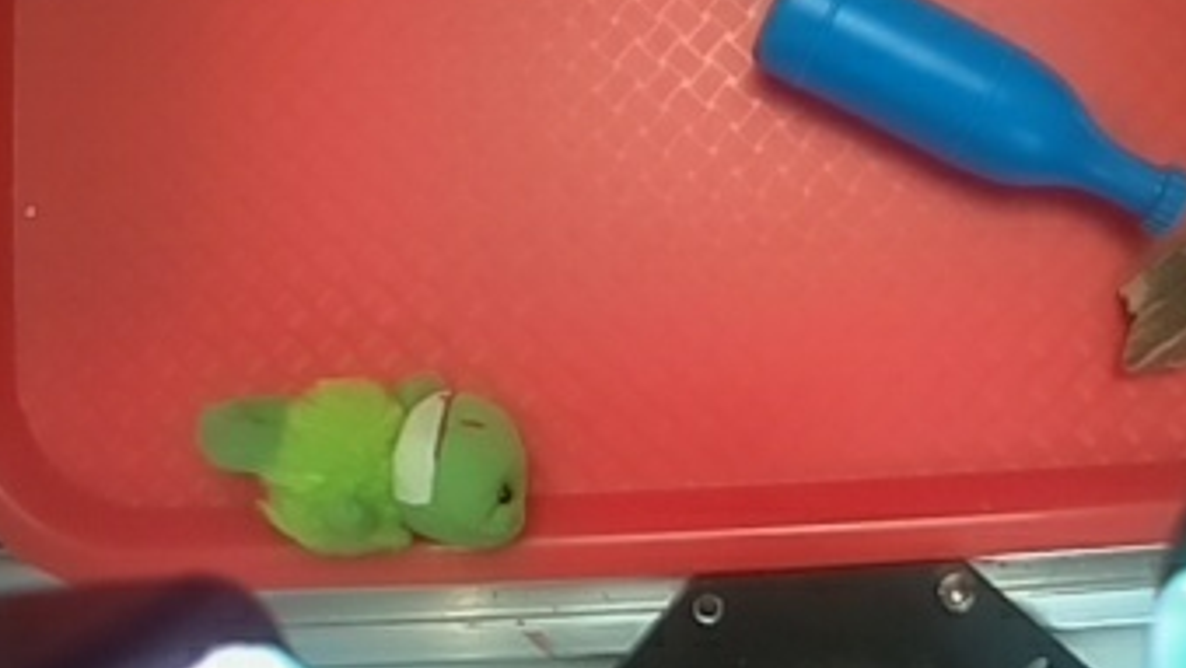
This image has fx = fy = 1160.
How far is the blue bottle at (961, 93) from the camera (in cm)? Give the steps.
Real span ≈ 12.1 cm
Edge pixels: (775, 0), (1185, 205)
Apparent span = √((1185 − 775)² + (205 − 0)²) = 458 px
Distance = focal length × real span ÷ apparent span = 1160 × 12.1 ÷ 458 = 30.6 cm
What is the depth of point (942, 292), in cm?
31.4
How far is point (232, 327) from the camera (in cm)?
30.7
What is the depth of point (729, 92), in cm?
31.6
